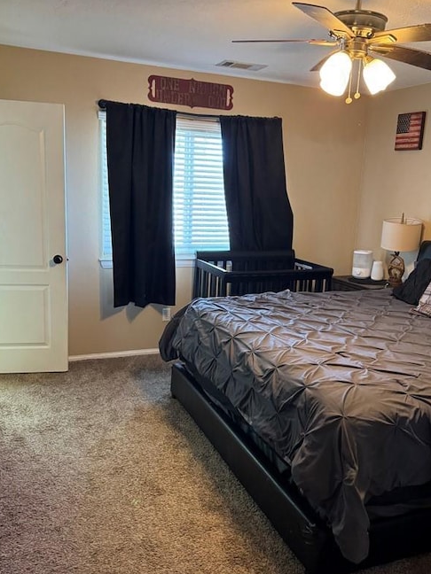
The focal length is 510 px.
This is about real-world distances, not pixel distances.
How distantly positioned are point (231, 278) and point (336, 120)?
206cm

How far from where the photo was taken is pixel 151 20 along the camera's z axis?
3.06m

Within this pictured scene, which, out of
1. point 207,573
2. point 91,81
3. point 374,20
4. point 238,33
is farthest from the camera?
point 91,81

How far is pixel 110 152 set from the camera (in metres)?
4.15

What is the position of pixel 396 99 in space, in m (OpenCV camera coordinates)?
(1.68, -1.73, 4.64)

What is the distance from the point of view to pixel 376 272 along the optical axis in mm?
4662

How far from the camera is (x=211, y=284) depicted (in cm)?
442

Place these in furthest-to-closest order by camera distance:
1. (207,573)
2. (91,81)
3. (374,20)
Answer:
(91,81), (374,20), (207,573)

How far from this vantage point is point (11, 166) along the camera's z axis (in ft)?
12.4

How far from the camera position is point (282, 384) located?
2248 mm

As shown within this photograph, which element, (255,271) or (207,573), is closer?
(207,573)

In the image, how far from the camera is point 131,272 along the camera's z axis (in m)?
4.36

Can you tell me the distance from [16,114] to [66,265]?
1.15 metres

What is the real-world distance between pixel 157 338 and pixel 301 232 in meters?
1.75

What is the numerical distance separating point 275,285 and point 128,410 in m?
1.67

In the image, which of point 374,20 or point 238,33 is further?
point 238,33

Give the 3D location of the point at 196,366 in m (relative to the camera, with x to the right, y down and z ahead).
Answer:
(-0.11, 0.48, 3.07)

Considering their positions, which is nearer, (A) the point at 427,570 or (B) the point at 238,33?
(A) the point at 427,570

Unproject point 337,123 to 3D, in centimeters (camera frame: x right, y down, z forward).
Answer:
(119, -160, 493)

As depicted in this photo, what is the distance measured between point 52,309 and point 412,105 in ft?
11.6

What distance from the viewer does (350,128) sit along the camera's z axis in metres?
4.98

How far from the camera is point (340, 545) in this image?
70.3 inches

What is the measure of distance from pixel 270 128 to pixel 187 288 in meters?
1.64
